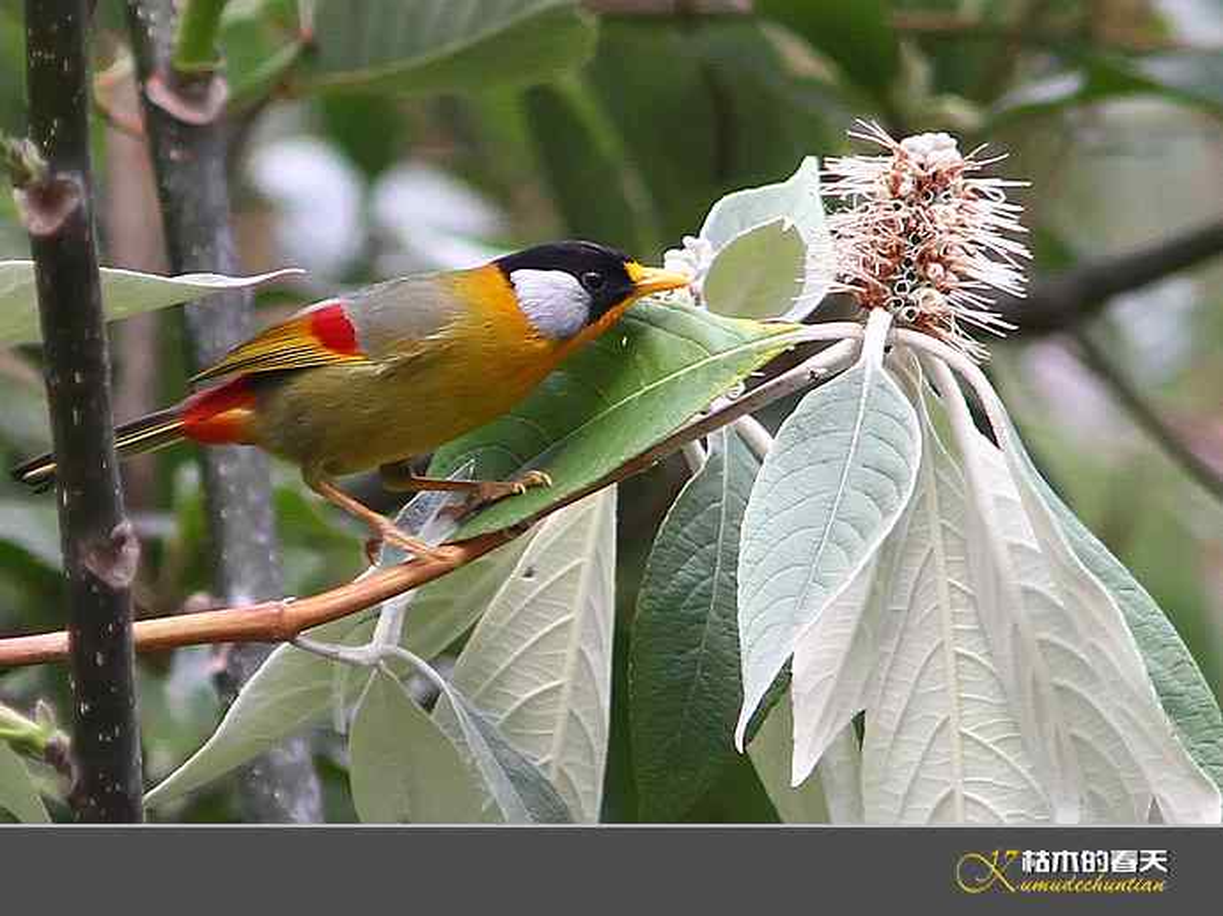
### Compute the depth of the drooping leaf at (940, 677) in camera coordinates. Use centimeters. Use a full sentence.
The drooping leaf at (940, 677) appears at a camera distance of 57.8 cm.

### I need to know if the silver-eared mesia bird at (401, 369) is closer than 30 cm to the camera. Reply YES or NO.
NO.

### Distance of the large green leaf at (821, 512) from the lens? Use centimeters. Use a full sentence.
The large green leaf at (821, 512) lies at roughly 55.0 cm from the camera.

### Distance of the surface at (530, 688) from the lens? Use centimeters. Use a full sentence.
The camera is separated from the surface at (530, 688) by 63.7 cm.

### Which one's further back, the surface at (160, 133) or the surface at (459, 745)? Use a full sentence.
Of the surface at (160, 133) and the surface at (459, 745), the camera is farther from the surface at (160, 133).

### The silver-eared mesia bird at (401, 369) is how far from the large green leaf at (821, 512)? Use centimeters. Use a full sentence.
The distance from the large green leaf at (821, 512) to the silver-eared mesia bird at (401, 369) is 15.3 cm.

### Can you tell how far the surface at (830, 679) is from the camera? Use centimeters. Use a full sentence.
In camera coordinates, the surface at (830, 679) has a depth of 56.2 cm.

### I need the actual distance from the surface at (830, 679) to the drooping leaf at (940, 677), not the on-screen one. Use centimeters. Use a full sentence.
The direct distance between the surface at (830, 679) and the drooping leaf at (940, 677) works out to 2.9 cm.

